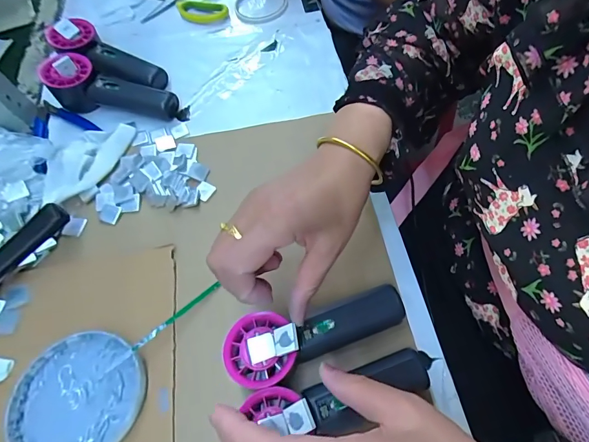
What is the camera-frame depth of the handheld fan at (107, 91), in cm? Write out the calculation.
Edges: (41, 63), (173, 118)
Real span across the view ≈ 18.2 cm
Span in pixels = √((173 − 41)² + (118 − 63)²) = 143 px
Focal length ≈ 370 px
Depth = focal length × real span / span in pixels = 370 × 18.2 / 143 = 47.1 cm
